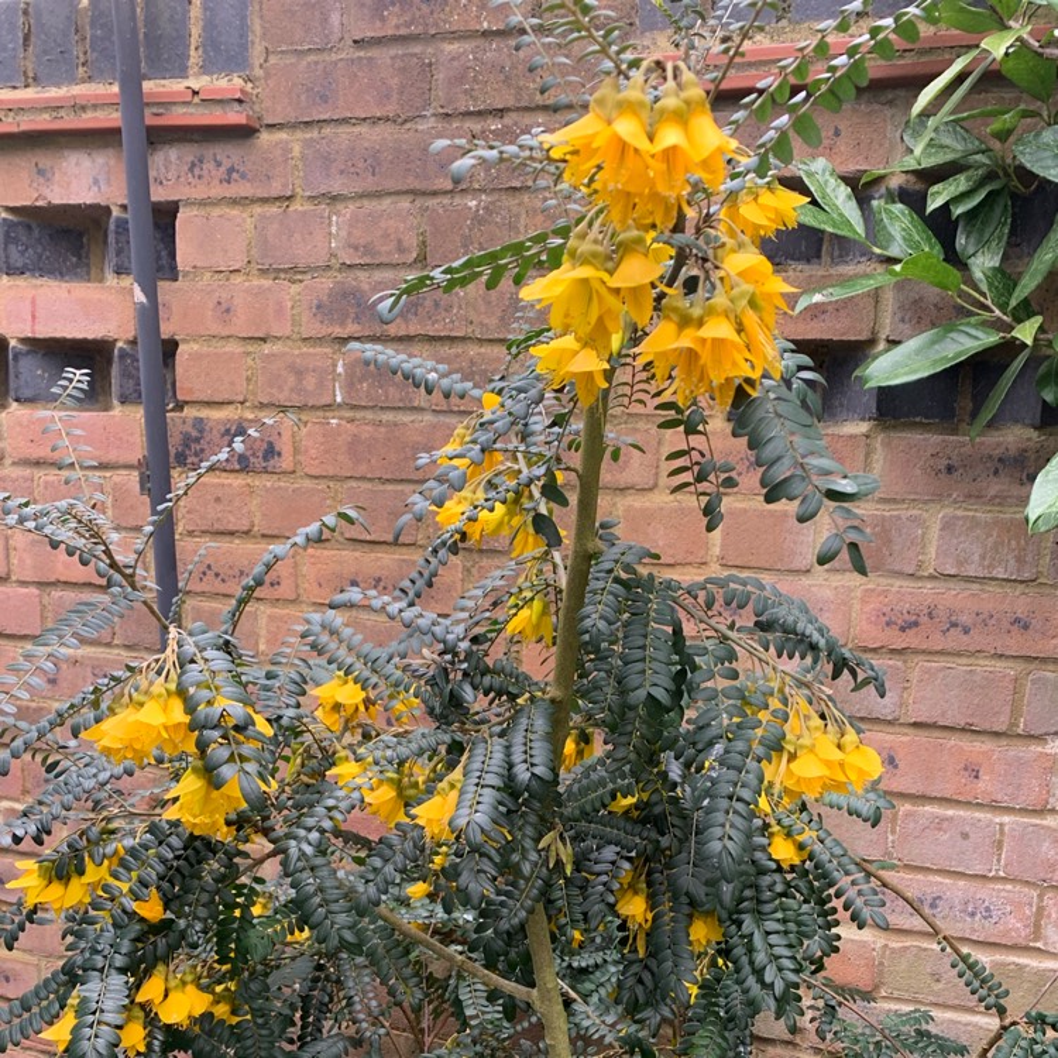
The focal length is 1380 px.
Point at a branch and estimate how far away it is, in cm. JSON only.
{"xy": [454, 958], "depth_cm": 135.6}
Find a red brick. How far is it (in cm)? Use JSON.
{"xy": [346, 88], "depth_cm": 176.5}
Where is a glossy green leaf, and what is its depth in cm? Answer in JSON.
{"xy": [930, 353], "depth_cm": 156.0}
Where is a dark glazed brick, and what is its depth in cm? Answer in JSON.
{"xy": [48, 373], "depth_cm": 193.3}
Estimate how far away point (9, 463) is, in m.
1.957
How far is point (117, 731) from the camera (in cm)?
119.6
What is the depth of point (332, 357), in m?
1.823
